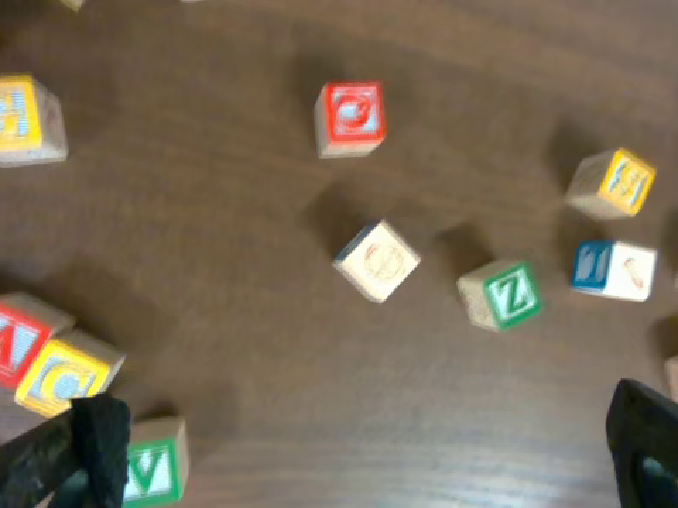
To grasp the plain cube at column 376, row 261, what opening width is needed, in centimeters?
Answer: Close to 3.6 cm.
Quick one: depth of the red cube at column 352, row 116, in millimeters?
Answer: That's 238 mm.
